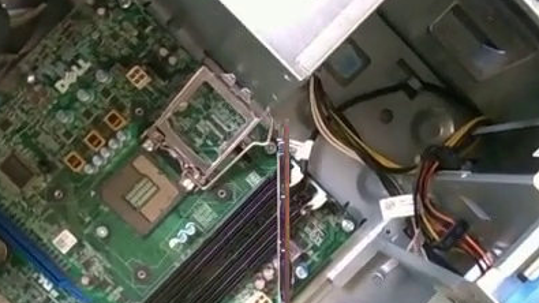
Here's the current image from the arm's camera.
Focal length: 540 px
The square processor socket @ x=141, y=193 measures 4.1 centimeters across.
